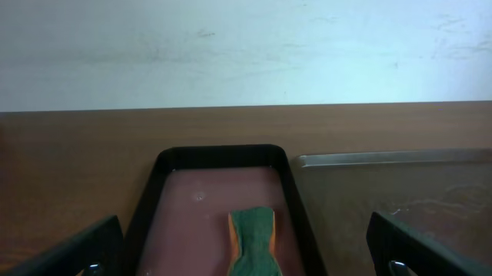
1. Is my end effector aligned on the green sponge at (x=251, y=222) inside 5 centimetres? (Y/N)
N.
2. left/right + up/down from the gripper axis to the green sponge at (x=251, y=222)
Right 5 millimetres, down 127 millimetres.
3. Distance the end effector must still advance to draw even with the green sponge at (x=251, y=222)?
130 millimetres.
